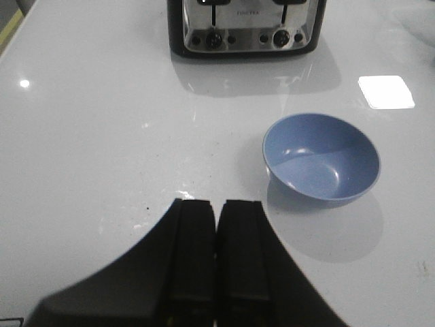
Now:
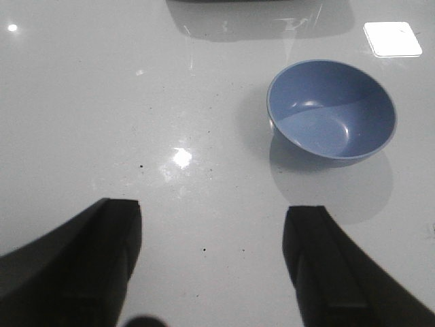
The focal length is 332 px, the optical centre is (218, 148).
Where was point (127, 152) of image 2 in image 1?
[135, 195]
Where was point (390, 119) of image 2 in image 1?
[375, 164]
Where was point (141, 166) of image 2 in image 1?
[148, 208]
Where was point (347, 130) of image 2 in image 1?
[337, 174]
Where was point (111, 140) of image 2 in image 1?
[121, 185]
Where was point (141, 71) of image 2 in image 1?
[148, 124]
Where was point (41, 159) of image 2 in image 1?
[55, 203]
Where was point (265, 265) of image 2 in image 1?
hidden
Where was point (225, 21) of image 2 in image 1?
[225, 79]
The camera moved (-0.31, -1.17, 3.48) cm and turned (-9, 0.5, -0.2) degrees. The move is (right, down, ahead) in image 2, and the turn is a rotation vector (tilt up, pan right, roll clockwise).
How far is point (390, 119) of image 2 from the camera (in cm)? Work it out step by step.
Match in image 1: (375, 164)
Lens distortion: small
Without the rotation = (375, 164) rotated by (9, -0.5, 0.2) degrees = (372, 112)
Parallax in x = 372 - 390 = -18 px
Pixels from centre = 372 - 218 = 154 px
Depth = (focal length * move right - pixels from centre * move ahead) / parallax = (332 * (-0.31) - 154 * 3.48) / (-18) = (-102.92 - 535.92) / (-18) = -638.84 / (-18) = 35.5 cm
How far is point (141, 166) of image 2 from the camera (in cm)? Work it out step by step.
Match in image 1: (148, 208)
Lens distortion: small
Without the rotation = (148, 208) rotated by (9, -0.5, 0.2) degrees = (146, 155)
Parallax in y = 155 - 166 = -11 px
Pixels from centre = 155 - 148 = 7 px
Depth = (focal length * move down - pixels from centre * move ahead) / parallax = (332 * (-1.17) - 7 * 3.48) / (-11) = (-388.44 - 24.36) / (-11) = -412.8 / (-11) = 37.5 cm
